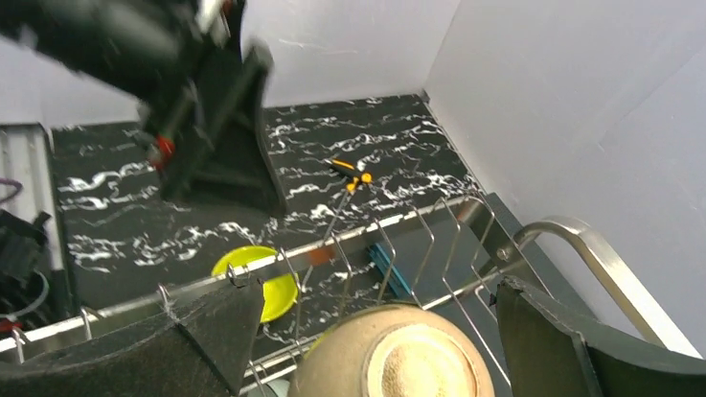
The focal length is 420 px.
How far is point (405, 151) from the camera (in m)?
0.869
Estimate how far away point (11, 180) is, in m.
0.578
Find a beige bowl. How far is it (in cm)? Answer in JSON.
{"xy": [390, 395], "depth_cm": 18.9}
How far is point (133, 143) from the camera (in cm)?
67.6
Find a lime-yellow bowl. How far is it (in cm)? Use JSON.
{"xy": [280, 304], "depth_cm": 57.8}
